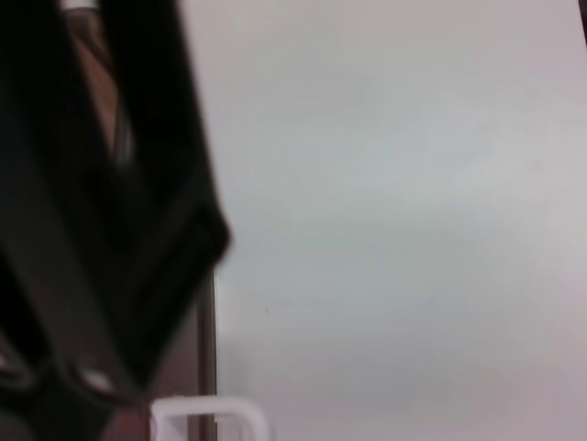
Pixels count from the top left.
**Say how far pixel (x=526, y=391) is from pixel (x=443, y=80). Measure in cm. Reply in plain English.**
approx 23.0 cm

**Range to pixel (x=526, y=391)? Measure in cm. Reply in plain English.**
It's 38.7 cm away.

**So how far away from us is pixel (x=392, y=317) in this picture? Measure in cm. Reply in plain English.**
Somewhere near 40.6 cm.

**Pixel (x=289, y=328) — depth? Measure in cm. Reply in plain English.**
Around 41.4 cm.

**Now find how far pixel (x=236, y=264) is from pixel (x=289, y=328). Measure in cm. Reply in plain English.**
Approximately 6.3 cm.

